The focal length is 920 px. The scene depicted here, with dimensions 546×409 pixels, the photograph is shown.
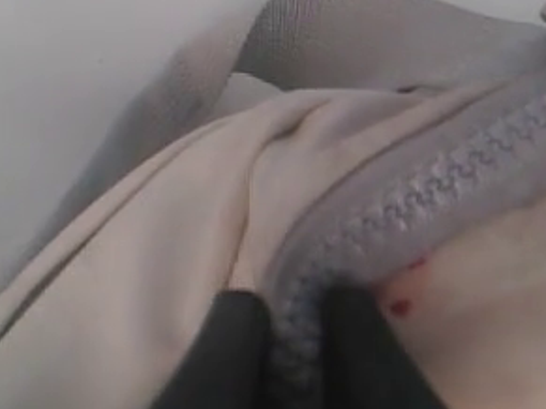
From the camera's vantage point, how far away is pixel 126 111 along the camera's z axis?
298 millimetres

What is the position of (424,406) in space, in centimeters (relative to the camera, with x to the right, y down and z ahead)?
(1.4, 1.9, 9.1)

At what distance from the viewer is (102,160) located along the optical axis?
0.955 ft

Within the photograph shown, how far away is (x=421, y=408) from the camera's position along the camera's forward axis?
9.0cm

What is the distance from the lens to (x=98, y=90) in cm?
30.1

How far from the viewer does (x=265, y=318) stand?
0.352ft

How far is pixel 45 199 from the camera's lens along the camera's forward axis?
0.287 meters

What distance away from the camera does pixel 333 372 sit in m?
0.096

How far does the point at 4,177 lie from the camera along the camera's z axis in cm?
28.6

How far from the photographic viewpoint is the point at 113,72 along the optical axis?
11.98 inches
